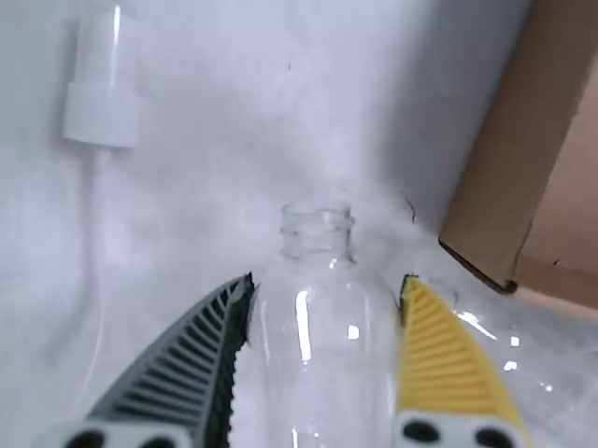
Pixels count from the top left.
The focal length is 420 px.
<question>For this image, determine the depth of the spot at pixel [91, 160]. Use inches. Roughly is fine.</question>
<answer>6 inches</answer>
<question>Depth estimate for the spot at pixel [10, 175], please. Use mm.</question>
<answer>155 millimeters</answer>
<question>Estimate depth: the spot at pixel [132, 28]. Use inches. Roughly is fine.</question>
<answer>6 inches</answer>
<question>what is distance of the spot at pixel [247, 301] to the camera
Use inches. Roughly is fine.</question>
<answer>5 inches</answer>
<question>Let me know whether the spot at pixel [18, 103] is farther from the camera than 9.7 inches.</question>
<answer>No</answer>
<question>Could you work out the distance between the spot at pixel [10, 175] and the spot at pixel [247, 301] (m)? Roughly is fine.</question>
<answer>0.11 meters</answer>
